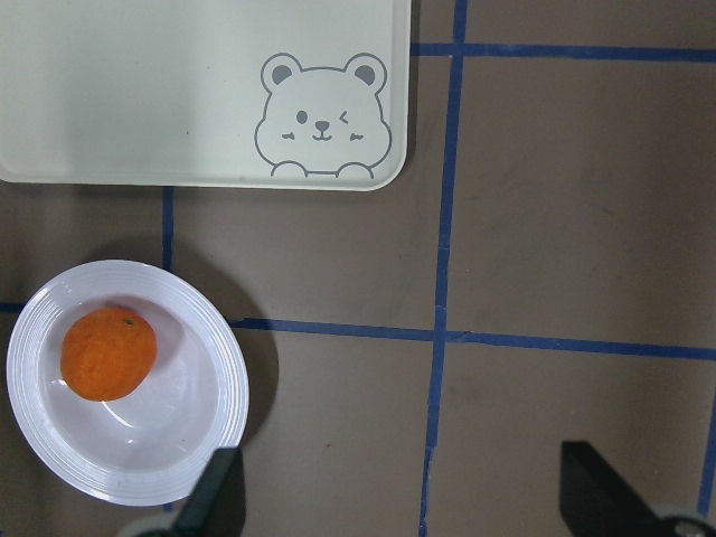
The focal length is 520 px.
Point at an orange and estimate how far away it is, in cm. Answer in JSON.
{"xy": [110, 346], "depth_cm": 41.0}
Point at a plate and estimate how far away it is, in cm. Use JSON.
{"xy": [140, 448], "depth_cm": 47.6}
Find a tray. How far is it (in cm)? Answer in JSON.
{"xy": [262, 94], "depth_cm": 43.4}
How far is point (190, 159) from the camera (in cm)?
44.7
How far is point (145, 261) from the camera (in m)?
0.47
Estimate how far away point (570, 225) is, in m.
0.43
